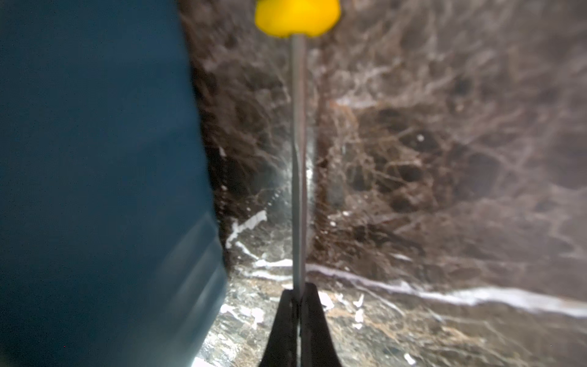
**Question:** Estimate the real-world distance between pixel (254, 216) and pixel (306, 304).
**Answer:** 39 mm

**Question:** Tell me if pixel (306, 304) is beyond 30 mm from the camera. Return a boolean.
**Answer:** True

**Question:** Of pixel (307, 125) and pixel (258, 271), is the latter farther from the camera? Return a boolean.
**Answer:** True

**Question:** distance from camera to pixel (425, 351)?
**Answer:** 96 mm

